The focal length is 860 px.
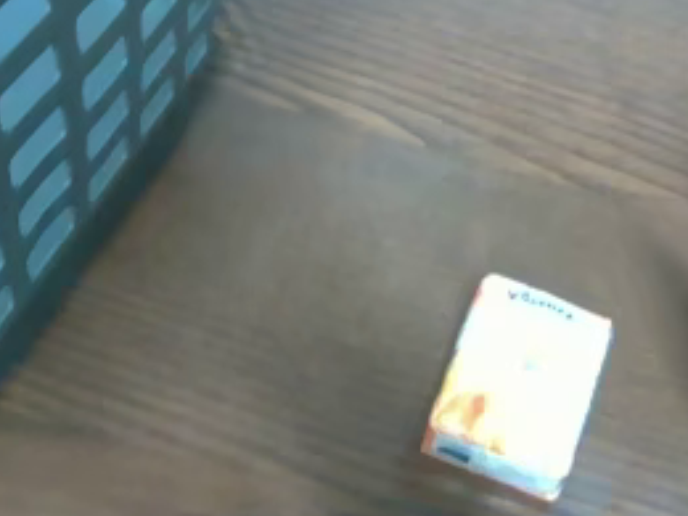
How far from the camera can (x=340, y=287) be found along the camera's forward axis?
0.349 metres

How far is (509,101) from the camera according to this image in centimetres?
42.5

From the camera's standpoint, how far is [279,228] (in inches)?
14.33

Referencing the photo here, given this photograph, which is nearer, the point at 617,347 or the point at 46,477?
the point at 46,477

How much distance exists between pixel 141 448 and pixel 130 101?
0.118 metres

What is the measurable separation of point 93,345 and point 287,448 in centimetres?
8.1

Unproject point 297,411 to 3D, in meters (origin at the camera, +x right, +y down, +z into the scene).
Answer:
(-0.016, 0.056, 0.315)

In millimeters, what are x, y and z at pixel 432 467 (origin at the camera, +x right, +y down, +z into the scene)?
(33, 76, 305)

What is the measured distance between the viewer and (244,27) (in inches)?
17.20

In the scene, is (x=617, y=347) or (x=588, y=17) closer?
(x=617, y=347)

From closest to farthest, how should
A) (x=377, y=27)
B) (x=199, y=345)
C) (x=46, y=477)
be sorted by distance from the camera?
(x=46, y=477), (x=199, y=345), (x=377, y=27)

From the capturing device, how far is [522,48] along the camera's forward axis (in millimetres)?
450

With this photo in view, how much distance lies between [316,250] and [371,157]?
0.193ft

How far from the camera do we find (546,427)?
292 millimetres

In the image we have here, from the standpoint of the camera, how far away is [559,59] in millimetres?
447

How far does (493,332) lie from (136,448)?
13.2cm

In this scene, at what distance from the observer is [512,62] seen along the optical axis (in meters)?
0.443

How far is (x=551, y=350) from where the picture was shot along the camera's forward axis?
1.016 ft

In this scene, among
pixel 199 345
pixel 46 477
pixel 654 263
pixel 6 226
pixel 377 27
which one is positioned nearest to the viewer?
pixel 6 226

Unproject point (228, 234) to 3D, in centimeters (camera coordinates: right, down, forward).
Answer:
(-4.5, -0.9, 36.0)

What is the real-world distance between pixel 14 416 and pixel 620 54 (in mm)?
342

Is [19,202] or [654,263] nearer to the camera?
[19,202]

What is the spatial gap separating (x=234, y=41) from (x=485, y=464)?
243 millimetres
